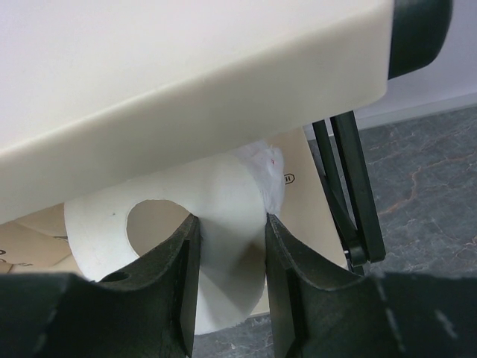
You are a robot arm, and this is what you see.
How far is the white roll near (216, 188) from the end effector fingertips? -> 2.5 cm
